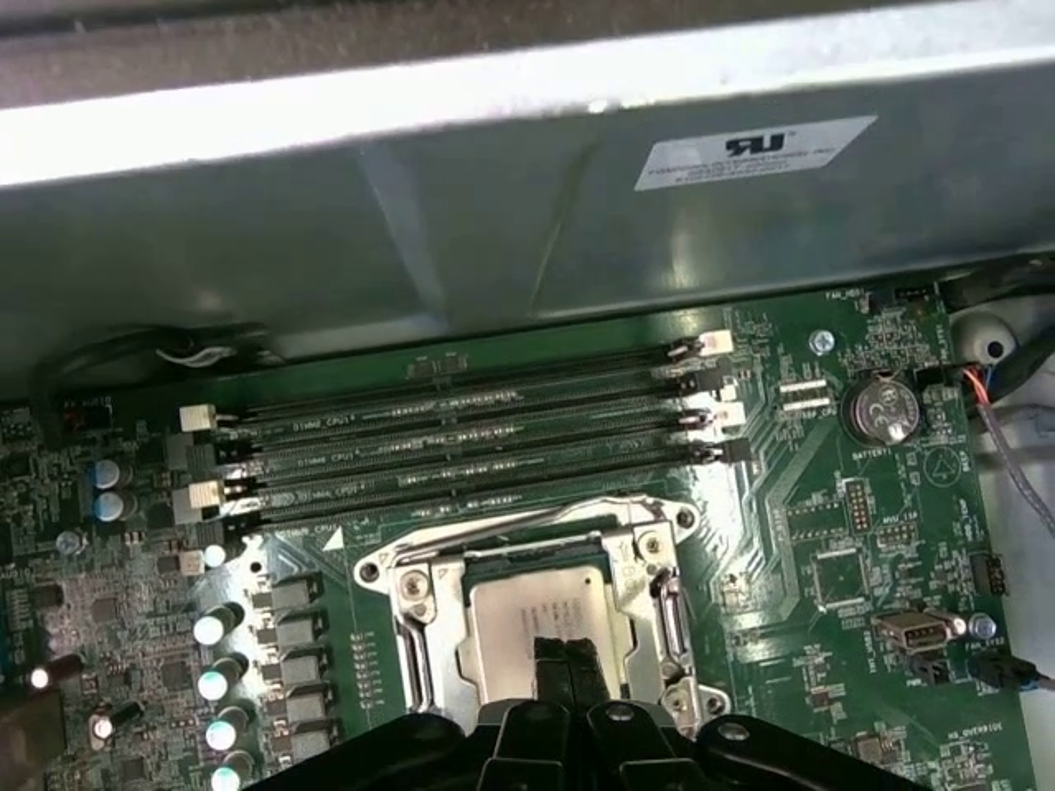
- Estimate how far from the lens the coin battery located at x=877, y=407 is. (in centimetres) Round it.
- Close to 20 centimetres.
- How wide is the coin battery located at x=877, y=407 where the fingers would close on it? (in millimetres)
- Around 24 millimetres, I'd say.
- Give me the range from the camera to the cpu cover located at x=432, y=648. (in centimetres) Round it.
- I'd estimate 18 centimetres.
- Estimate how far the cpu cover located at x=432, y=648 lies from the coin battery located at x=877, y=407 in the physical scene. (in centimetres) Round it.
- It's about 15 centimetres.
